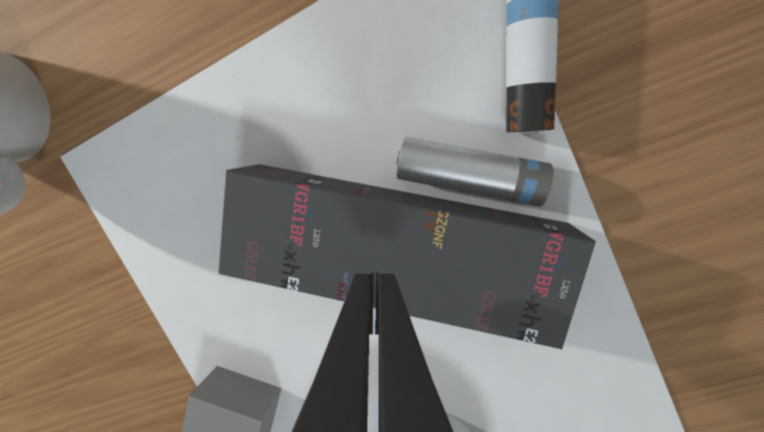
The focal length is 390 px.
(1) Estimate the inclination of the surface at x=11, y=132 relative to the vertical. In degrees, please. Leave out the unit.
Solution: 5
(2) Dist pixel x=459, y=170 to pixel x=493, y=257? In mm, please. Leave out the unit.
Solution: 42
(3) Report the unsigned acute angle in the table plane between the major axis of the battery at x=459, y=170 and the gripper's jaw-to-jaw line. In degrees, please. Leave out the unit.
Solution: 9
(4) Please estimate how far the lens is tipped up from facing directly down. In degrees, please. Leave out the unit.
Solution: 14
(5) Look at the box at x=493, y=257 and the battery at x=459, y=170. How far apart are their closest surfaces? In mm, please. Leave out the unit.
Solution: 7
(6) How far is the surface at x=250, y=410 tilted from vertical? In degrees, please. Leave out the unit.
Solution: 0
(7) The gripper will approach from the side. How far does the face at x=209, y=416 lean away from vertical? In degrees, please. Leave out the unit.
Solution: 90
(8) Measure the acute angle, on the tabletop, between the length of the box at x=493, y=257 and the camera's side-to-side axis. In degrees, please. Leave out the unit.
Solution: 10
